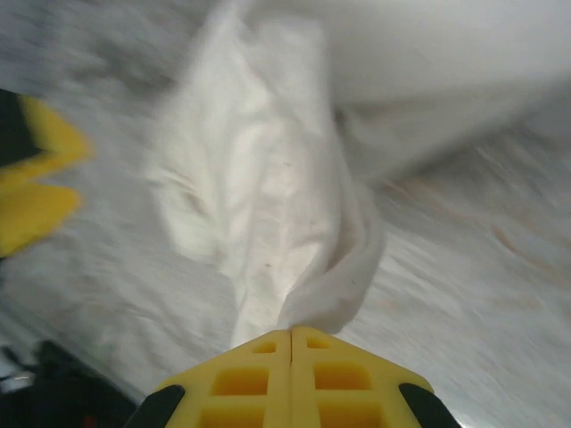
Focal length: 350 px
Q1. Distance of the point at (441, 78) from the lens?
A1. The camera is 24.4 centimeters from the point at (441, 78).

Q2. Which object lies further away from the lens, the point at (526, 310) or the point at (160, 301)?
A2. the point at (160, 301)

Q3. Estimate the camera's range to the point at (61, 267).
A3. About 45.5 centimeters.

